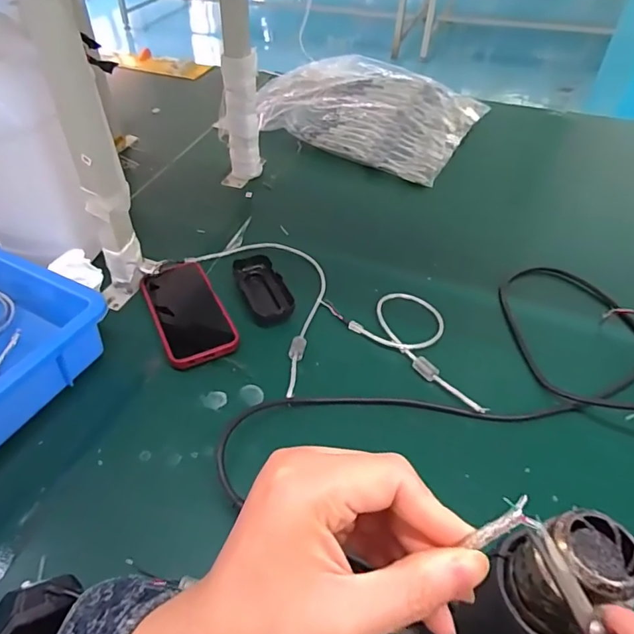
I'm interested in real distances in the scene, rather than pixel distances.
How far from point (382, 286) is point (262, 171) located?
324 millimetres

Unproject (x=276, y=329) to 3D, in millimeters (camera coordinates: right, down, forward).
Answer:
(-51, 12, 558)

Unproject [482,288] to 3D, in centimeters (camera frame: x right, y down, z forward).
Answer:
(20.3, -3.9, 63.5)

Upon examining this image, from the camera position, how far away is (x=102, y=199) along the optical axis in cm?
49.4

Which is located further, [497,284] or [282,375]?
[497,284]

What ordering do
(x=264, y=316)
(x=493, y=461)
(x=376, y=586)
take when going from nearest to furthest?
(x=376, y=586)
(x=493, y=461)
(x=264, y=316)

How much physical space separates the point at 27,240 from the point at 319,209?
430mm

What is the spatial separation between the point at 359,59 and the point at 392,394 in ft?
2.568

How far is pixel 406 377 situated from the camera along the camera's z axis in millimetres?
535

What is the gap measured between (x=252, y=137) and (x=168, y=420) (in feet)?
1.582

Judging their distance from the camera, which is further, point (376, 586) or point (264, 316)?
point (264, 316)

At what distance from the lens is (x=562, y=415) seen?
515 millimetres

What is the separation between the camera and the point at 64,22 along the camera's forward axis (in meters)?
0.389

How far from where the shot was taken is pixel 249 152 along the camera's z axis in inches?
29.84

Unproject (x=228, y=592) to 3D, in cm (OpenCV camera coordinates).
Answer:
(-3.4, 9.9, 17.8)

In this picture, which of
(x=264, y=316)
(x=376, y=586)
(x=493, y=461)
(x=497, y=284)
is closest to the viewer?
(x=376, y=586)

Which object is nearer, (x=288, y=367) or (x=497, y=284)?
(x=288, y=367)

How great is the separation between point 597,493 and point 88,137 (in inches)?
22.74

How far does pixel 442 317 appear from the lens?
0.596m

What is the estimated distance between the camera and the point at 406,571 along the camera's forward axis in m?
0.178

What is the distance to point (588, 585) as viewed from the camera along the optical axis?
20.1 cm

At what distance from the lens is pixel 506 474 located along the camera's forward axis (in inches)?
18.53

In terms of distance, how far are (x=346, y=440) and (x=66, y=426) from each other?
27.4cm
